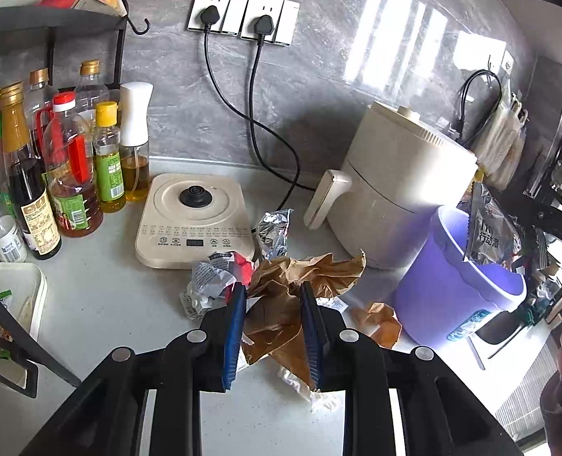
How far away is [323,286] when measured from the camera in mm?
132

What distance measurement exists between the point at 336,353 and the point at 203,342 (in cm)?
4.4

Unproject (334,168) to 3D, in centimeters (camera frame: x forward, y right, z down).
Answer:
(55.4, 12.1, -13.5)

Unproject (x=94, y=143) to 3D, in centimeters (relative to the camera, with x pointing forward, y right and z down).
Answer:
(28.9, -28.0, -12.8)

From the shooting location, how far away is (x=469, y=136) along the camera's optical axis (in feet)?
1.802

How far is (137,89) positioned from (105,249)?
0.803 feet

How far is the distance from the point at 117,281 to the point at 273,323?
0.268 m

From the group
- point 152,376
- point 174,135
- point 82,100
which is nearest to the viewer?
point 152,376

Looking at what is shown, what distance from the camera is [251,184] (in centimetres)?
51.2

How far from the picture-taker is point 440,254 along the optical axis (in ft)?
0.906

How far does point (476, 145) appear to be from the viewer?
536 millimetres

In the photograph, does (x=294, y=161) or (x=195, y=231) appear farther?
(x=294, y=161)

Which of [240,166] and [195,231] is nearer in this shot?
[195,231]

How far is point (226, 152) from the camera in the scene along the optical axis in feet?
1.563

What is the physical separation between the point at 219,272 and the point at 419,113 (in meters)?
0.562

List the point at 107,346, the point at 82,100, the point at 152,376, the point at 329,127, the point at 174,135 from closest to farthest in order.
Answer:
the point at 152,376 < the point at 107,346 < the point at 82,100 < the point at 174,135 < the point at 329,127

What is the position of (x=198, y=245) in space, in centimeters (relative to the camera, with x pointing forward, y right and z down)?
(33.3, -11.3, 2.4)

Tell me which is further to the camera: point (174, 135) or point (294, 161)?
point (294, 161)

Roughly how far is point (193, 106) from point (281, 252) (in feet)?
0.992

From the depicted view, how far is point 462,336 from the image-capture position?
27.4cm

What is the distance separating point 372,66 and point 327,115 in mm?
147

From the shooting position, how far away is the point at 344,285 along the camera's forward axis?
13.3cm

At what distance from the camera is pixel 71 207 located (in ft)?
0.873
